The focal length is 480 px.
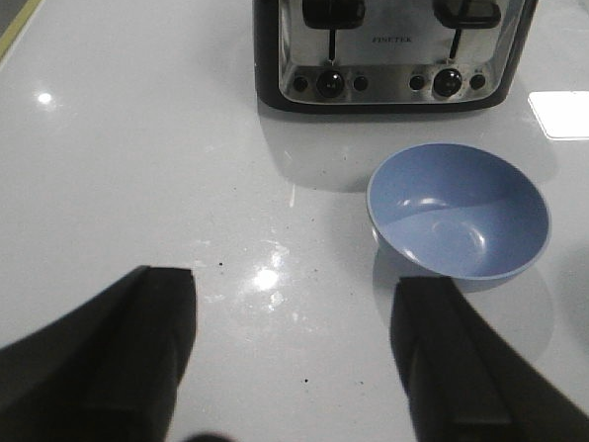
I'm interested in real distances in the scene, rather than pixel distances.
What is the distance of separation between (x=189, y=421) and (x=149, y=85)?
0.38 m

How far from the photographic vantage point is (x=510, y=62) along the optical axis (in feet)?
1.50

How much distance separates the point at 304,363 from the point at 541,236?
0.628 feet

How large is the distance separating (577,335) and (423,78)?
0.26 metres

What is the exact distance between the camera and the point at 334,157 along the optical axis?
0.48 metres

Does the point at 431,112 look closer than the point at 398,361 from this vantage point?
No

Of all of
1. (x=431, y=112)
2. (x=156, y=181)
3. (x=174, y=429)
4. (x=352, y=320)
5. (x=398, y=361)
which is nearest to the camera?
(x=398, y=361)

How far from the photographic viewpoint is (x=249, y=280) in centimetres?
39.2

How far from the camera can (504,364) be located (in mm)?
83

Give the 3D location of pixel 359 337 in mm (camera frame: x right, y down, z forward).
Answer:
(48, 85, 361)

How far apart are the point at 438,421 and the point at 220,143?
439 millimetres

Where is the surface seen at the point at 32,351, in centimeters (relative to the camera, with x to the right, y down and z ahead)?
(-4.1, 2.0, 7.8)

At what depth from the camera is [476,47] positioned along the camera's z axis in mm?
446

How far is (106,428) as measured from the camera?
0.250ft

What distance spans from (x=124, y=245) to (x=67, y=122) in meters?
0.19

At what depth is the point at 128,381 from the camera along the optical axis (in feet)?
0.27

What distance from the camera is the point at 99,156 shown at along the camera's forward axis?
1.583 feet

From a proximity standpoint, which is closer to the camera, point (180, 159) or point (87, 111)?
point (180, 159)

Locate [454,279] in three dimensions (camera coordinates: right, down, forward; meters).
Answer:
(0.108, 0.039, 0.329)

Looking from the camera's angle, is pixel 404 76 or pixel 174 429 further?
pixel 404 76

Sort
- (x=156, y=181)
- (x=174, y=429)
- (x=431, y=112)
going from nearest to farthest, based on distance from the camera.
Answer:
(x=174, y=429) < (x=156, y=181) < (x=431, y=112)

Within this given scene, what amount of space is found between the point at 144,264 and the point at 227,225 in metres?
0.08

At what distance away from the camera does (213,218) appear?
1.419ft
